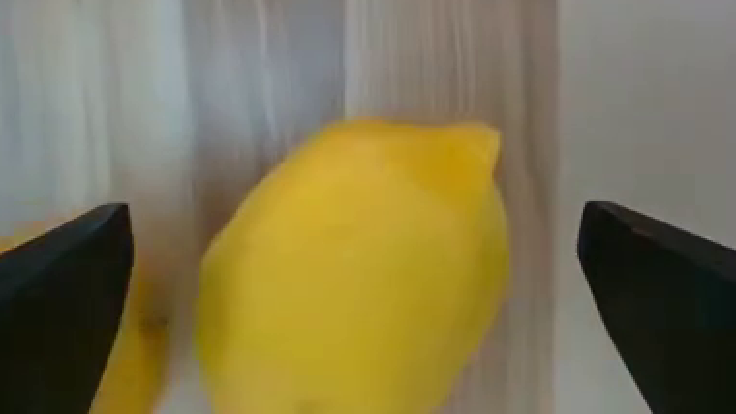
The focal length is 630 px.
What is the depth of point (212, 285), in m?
0.108
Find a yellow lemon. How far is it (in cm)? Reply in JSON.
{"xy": [355, 285], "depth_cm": 10.0}
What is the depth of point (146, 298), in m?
0.140
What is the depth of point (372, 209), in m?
0.101
